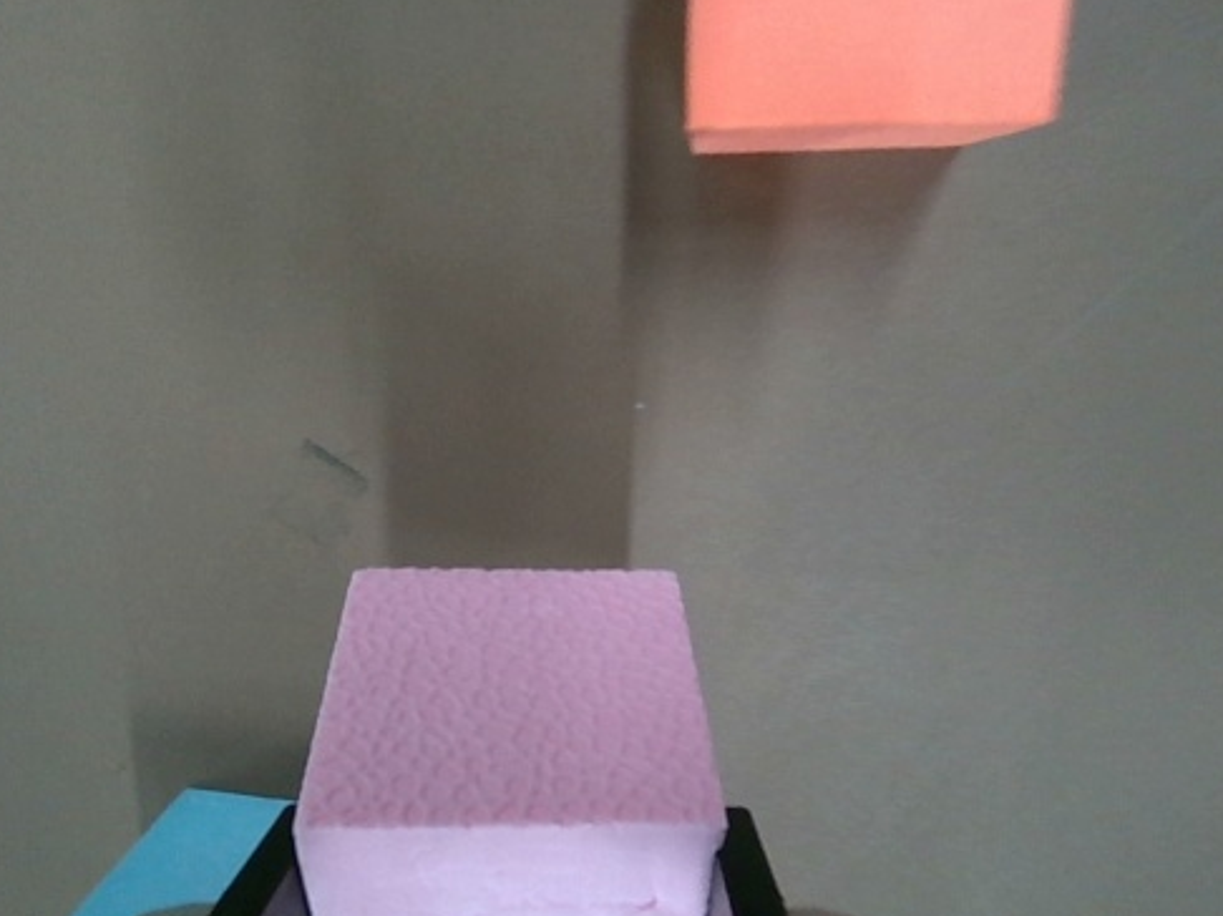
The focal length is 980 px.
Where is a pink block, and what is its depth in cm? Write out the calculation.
Location: (502, 849)
Opposite edges: (298, 822), (723, 822)
Size in the image = 723 - 298 = 425 px
Physical size ≈ 5.9 cm
Distance = focal length · physical size / size in the image = 980 · 5.9 / 425 = 13.6 cm
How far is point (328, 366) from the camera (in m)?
0.246
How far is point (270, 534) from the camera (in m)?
0.261
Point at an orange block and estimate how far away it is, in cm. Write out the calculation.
Location: (882, 16)
Opposite edges: (685, 30), (1068, 30)
Size in the image = 1068 - 685 = 383 px
Physical size ≈ 6.1 cm
Distance = focal length · physical size / size in the image = 980 · 6.1 / 383 = 15.6 cm
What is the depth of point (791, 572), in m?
0.248
